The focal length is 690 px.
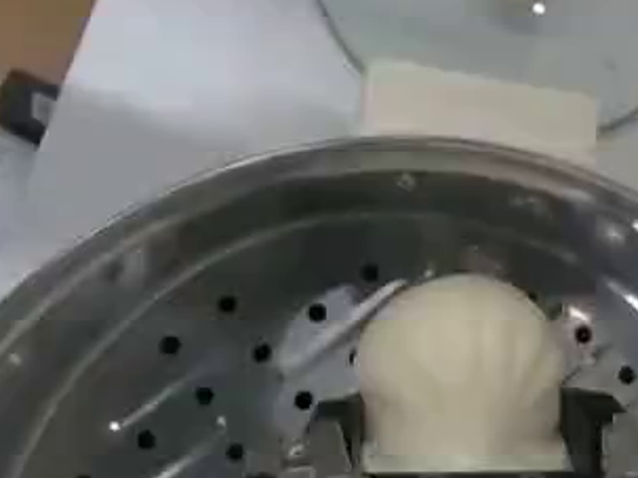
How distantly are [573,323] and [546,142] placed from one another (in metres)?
0.08

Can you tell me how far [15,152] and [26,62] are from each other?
0.973 ft

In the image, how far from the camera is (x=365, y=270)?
26.2 centimetres

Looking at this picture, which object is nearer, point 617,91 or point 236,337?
point 236,337

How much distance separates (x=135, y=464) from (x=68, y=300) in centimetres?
8.1

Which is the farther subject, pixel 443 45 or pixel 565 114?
pixel 443 45

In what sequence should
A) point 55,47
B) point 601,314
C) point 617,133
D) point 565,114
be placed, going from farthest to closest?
1. point 55,47
2. point 617,133
3. point 601,314
4. point 565,114

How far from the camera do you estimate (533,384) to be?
20.2 cm

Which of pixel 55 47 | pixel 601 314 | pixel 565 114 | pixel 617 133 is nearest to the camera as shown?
pixel 565 114

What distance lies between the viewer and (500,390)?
0.20 meters

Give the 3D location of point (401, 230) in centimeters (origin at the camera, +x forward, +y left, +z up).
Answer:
(25.9, -3.2, 0.3)

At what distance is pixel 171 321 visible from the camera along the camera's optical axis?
0.26 metres

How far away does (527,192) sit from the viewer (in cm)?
19.7

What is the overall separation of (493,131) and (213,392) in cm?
13.6

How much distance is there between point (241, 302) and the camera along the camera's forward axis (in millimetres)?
260

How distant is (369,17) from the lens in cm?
44.6

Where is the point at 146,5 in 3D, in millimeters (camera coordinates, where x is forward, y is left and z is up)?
(459, 107, 148)

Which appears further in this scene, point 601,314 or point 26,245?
point 26,245

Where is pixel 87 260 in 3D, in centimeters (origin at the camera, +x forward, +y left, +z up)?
(19.2, 5.9, -0.6)

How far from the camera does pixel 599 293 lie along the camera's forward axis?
0.24 m

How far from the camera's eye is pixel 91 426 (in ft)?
0.83

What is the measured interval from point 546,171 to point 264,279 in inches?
4.51

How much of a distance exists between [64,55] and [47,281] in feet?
3.71
